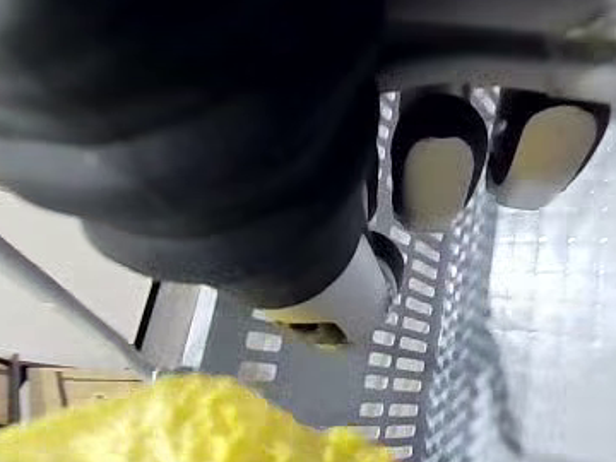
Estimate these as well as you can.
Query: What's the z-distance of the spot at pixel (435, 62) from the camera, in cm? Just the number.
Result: 7.0
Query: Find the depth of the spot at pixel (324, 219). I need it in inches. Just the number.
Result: 3.0
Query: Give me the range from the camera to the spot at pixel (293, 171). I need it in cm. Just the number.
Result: 6.7
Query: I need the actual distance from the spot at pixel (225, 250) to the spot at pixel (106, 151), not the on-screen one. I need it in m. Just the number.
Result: 0.023
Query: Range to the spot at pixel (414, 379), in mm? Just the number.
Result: 327
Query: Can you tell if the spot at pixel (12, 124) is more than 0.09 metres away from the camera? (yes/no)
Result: no
